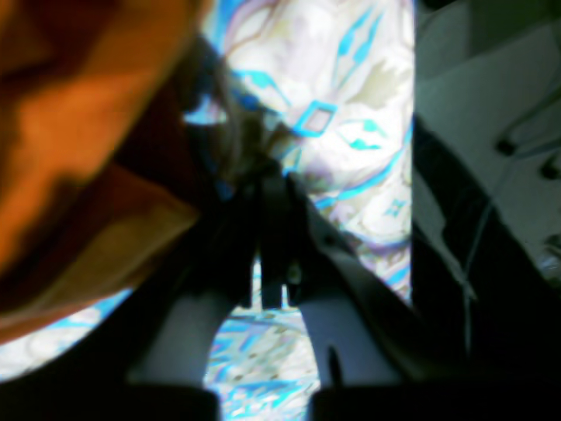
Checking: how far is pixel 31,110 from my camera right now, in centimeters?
It's 7.9 centimeters away.
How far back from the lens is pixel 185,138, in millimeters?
About 97 millimeters from the camera.
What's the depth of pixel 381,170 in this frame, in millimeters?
It's roughly 122 millimeters from the lens.
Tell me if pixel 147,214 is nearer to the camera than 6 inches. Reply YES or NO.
YES
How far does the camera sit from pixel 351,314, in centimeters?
The depth is 6.5 centimeters.
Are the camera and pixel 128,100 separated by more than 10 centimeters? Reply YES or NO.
NO
